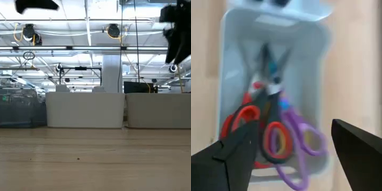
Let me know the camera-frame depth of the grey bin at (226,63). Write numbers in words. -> ten inches
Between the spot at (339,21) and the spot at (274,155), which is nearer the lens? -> the spot at (274,155)
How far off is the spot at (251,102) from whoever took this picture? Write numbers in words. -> eight inches
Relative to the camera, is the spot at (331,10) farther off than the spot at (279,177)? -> yes
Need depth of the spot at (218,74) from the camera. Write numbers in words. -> ten inches
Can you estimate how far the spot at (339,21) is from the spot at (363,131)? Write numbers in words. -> twelve inches
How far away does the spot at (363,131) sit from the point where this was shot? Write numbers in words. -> three inches
